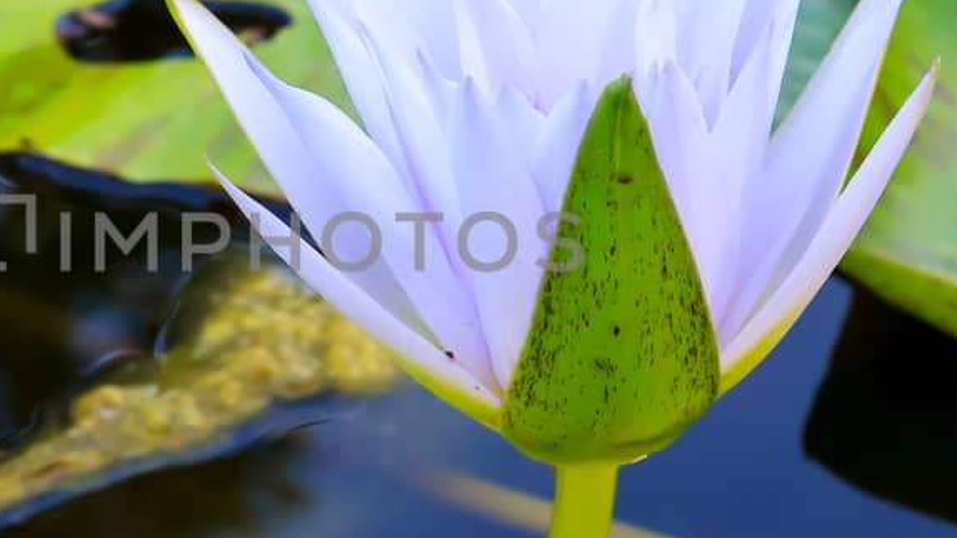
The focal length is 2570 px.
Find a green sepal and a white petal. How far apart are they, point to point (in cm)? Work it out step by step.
Green sepal: pixel (616, 310), depth ≈ 31.6 cm
White petal: pixel (816, 137), depth ≈ 32.5 cm
Gap in the image plane ≈ 3.5 cm
Depth gap = 32.5 - 31.6 = 0.9 cm
Distance = √(gap in the image plane² + depth gap²) = √(3.5² + 0.9²) = 3.6 cm
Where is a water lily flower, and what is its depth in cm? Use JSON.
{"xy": [571, 177], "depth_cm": 31.1}
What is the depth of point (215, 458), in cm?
45.8
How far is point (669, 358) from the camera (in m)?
0.321
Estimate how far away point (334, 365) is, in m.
0.472
